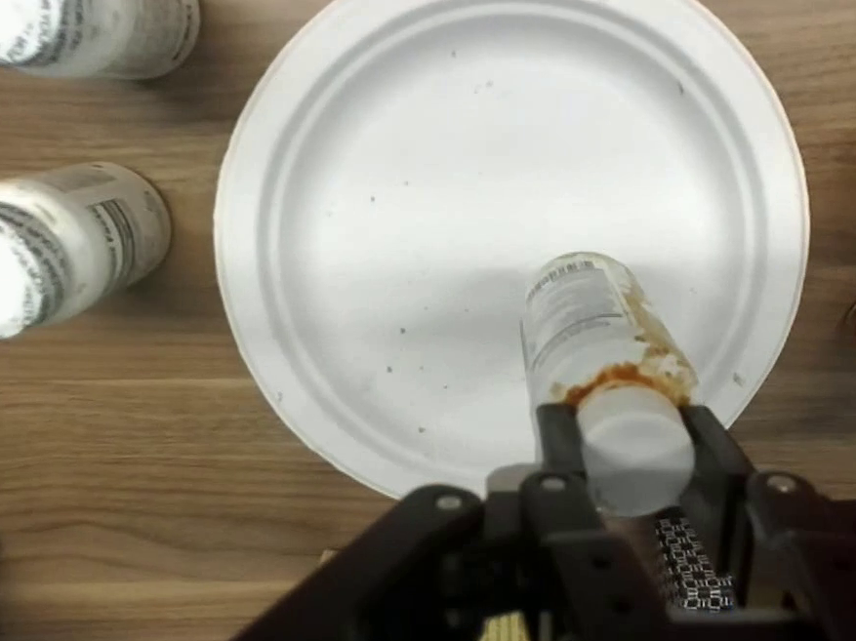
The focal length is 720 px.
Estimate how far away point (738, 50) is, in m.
0.24
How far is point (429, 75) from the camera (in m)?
0.26
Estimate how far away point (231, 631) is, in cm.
35.4
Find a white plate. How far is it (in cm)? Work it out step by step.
Location: (474, 184)
Edges: (215, 248), (808, 248)
Apparent size = 808 - 215 = 593 px
True size ~ 21.6 cm
Depth = focal length * true size / apparent size = 720 * 21.6 / 593 = 26.2 cm
